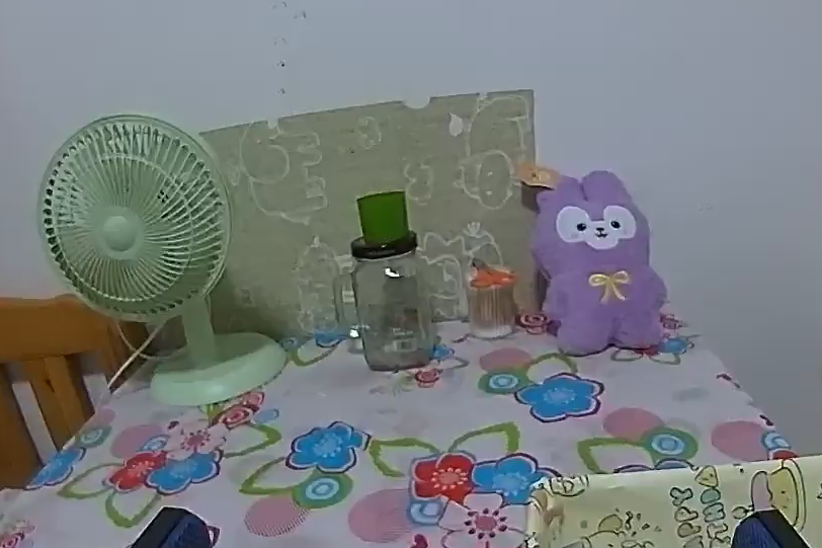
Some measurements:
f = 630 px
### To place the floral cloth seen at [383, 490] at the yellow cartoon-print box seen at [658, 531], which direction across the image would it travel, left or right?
right

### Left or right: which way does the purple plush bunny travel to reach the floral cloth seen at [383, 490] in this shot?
left

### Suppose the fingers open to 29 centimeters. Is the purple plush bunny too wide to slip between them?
no

